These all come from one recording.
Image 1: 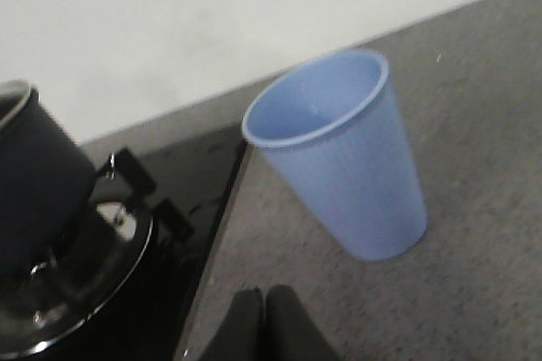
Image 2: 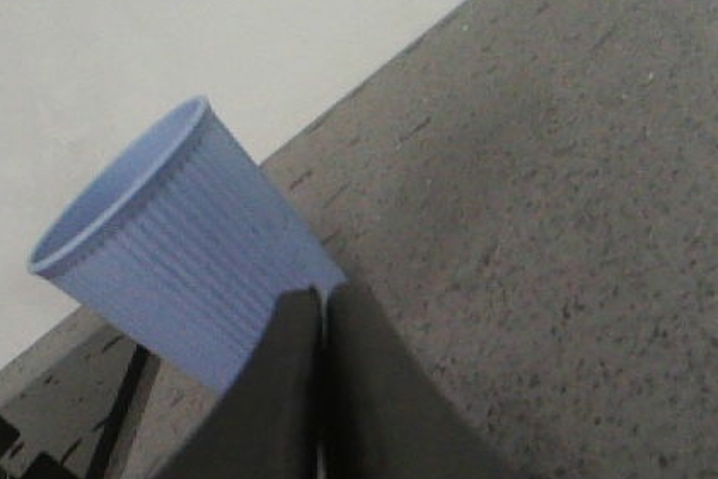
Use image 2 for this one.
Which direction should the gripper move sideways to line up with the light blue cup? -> left
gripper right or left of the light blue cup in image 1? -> left
